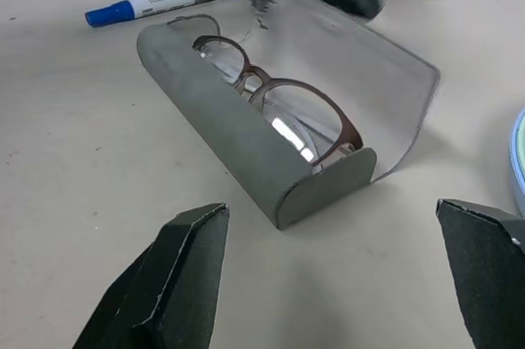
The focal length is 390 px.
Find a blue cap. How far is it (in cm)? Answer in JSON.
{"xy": [120, 12], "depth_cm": 26.7}
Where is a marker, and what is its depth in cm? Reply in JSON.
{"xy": [142, 7], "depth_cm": 27.5}
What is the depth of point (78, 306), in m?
0.13
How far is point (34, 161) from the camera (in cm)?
17.6
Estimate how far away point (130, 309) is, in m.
0.06
